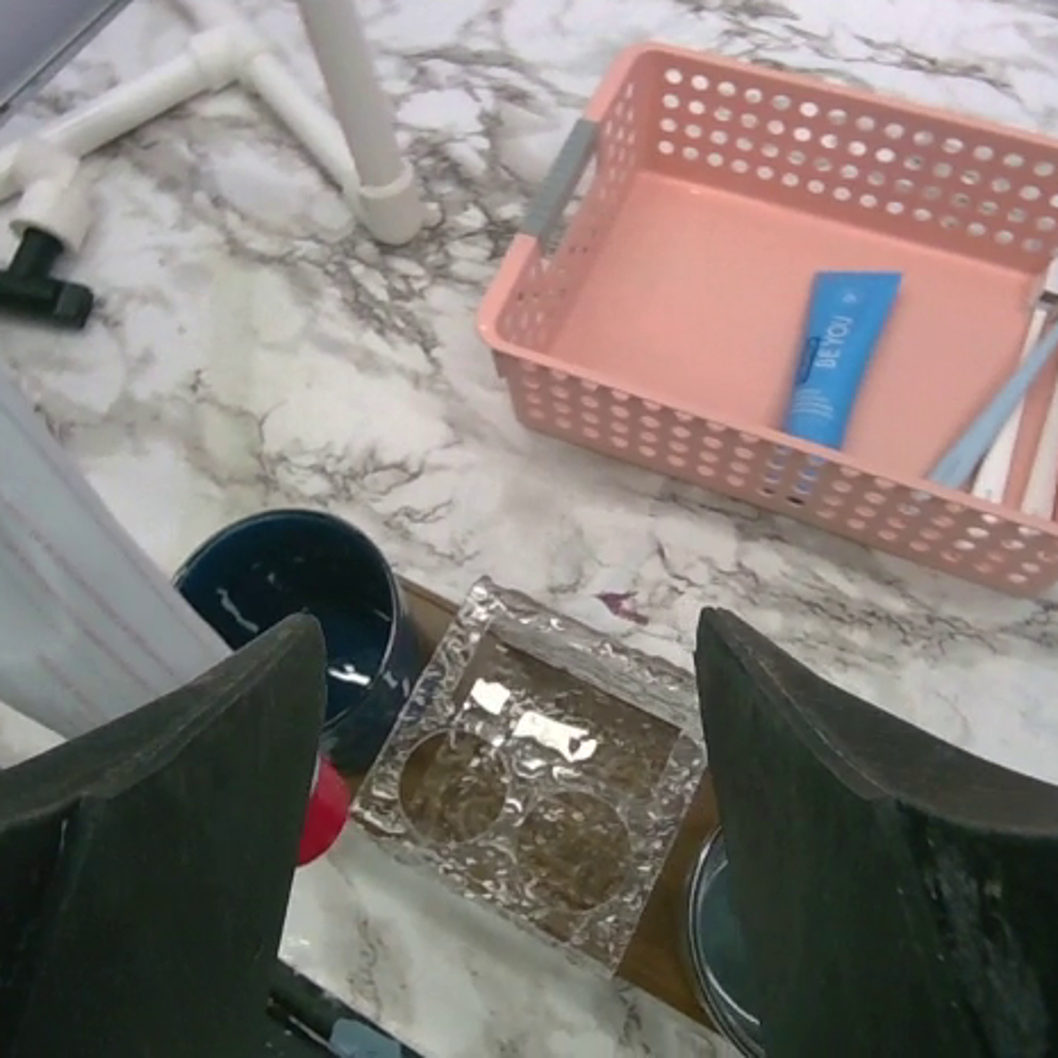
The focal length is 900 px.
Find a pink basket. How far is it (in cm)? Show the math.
Pixel: (645, 301)
Opposite edges: (799, 517), (902, 102)
Size in the image = √((902 − 799)² + (517 − 102)²) = 428 px
Real size ≈ 21.6 cm
Distance from the camera = focal length × real size / size in the image = 900 × 21.6 / 428 = 45.4 cm
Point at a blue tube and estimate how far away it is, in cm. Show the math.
Pixel: (847, 312)
Opposite edges: (805, 341), (867, 362)
Size in the image = √((867 − 805)² + (362 − 341)²) = 65 px
Real size ≈ 3.3 cm
Distance from the camera = focal length × real size / size in the image = 900 × 3.3 / 65 = 45.7 cm
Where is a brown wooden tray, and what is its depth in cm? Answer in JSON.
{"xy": [656, 968], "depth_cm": 34.4}
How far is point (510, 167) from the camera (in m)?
0.551
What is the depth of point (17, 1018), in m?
0.066
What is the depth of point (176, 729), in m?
0.095
